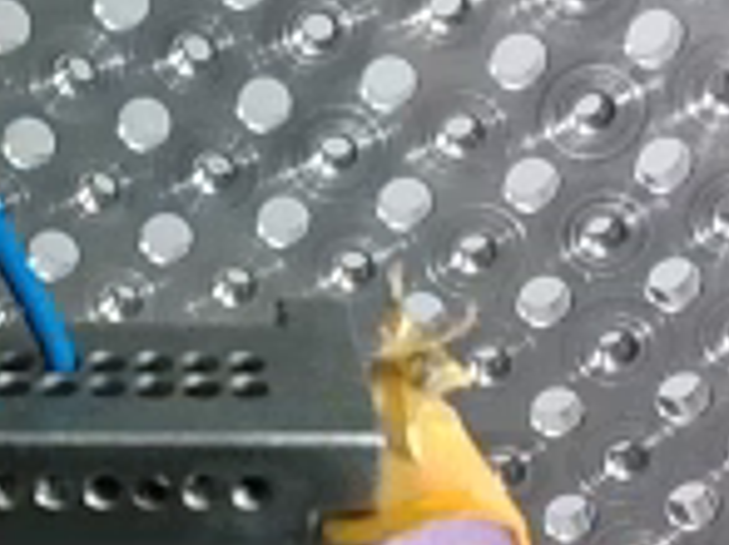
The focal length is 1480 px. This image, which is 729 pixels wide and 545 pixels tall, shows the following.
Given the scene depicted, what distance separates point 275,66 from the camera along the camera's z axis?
24.1cm

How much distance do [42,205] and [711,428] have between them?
11.8 cm

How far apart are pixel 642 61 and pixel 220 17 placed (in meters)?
0.065

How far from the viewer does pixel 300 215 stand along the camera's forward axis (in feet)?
0.817

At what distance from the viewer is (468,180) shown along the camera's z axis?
0.812 feet

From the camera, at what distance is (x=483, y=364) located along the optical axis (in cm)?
25.8

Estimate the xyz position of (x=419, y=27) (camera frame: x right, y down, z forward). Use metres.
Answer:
(0.008, -0.039, 0.240)

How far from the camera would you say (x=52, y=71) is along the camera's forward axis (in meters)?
0.241

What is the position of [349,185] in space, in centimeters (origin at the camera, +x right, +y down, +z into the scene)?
(-0.2, -1.4, 24.7)

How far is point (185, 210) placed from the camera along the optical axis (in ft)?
0.815

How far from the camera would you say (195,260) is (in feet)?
0.824

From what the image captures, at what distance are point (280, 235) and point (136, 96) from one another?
33 mm

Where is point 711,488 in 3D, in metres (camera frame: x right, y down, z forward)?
(0.057, 0.036, 0.264)

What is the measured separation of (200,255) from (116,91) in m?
0.031

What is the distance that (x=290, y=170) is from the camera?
0.246 m

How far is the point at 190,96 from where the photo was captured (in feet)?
0.795
